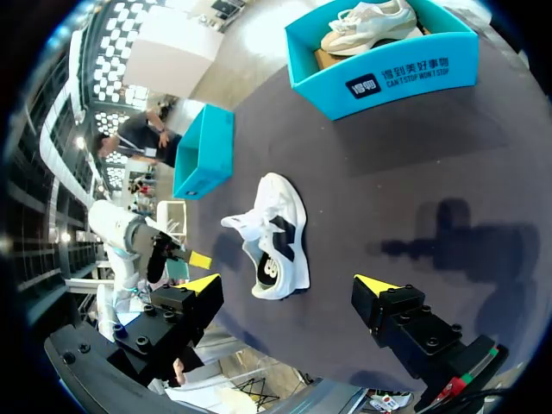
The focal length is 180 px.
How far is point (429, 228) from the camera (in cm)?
23.4
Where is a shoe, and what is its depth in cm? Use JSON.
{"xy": [271, 228], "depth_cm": 36.4}
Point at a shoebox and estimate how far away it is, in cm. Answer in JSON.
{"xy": [355, 94], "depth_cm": 26.8}
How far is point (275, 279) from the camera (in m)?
0.367
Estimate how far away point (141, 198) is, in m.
5.899
